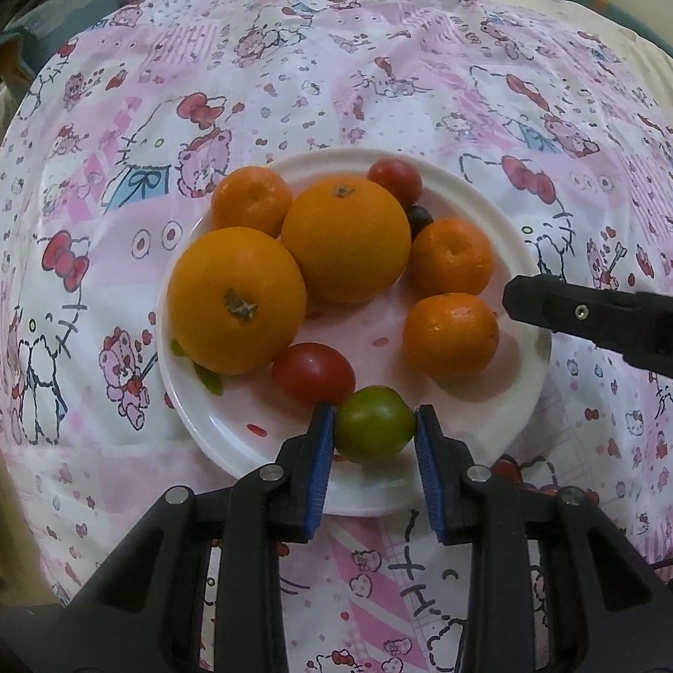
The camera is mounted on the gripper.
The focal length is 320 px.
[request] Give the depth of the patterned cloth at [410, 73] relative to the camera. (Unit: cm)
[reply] About 22.8 cm
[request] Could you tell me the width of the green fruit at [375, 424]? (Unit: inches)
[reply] About 1.3 in
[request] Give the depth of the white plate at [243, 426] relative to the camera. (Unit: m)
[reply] About 0.128 m
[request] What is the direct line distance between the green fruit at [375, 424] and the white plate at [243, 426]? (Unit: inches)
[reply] About 2.4 in
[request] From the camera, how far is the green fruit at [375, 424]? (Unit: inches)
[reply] About 4.4 in
